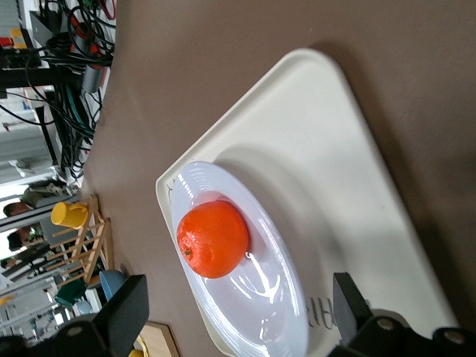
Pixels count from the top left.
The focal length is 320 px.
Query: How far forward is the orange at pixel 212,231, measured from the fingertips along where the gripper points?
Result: 0.126 meters from the fingertips.
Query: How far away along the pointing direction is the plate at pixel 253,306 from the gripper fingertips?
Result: About 0.182 meters, forward only.
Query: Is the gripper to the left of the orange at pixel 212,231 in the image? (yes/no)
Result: no
